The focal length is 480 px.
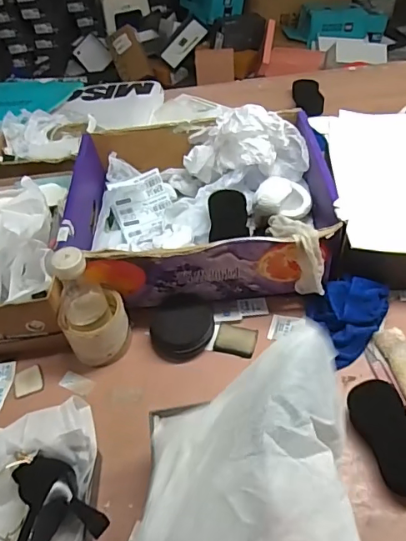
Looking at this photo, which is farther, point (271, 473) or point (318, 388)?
point (318, 388)

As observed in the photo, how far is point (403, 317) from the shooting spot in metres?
0.71

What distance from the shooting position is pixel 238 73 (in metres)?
2.49

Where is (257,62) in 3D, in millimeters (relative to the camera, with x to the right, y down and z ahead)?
(292, -1124, 2523)

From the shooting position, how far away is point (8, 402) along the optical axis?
68.8 centimetres

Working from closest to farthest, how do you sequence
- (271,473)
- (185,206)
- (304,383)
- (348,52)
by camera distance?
1. (271,473)
2. (304,383)
3. (185,206)
4. (348,52)

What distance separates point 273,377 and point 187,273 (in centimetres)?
31.9

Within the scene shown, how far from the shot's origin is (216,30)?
2393 mm

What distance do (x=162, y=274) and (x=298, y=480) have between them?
41.0 centimetres

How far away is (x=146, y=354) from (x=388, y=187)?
501 mm

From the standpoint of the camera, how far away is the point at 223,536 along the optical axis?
32.4 centimetres

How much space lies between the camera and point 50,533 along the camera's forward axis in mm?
536

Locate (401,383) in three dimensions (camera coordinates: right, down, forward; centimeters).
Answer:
(25.8, 14.7, 62.9)

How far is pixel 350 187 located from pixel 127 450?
1.849 ft

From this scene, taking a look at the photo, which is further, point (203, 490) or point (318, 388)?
point (318, 388)

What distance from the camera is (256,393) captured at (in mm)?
396

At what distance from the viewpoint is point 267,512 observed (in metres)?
0.32

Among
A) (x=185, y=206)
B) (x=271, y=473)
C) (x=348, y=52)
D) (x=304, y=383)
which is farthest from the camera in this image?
(x=348, y=52)

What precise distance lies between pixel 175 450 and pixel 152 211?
0.51 m

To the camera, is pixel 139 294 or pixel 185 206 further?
pixel 185 206

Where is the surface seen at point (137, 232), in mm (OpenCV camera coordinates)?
(-114, -68, 839)

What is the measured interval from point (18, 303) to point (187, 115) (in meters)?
0.44

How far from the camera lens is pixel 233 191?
77.4 cm
